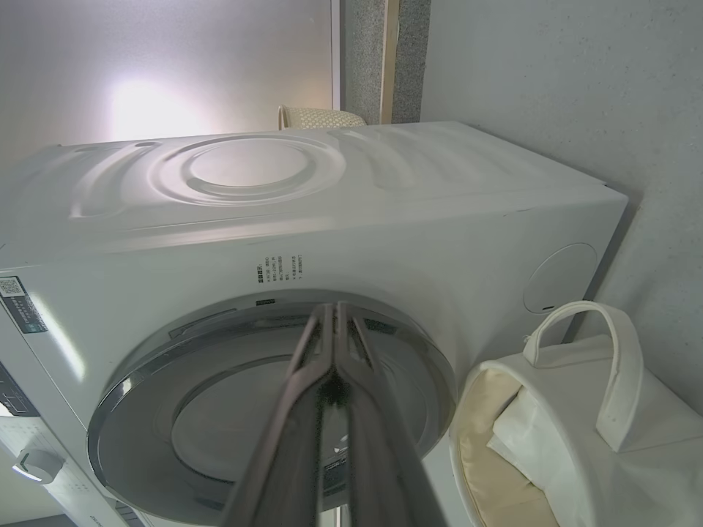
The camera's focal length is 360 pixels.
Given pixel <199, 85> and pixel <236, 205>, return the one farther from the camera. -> I think pixel <199, 85>.
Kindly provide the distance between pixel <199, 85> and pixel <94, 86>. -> Roughly 29.7 cm.
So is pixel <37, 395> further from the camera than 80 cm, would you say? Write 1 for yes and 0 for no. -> 0
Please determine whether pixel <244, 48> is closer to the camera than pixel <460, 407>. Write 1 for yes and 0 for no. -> 0
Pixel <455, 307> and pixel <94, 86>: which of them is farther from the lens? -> Pixel <94, 86> is farther.
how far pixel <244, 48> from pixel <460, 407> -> approx 112.8 cm
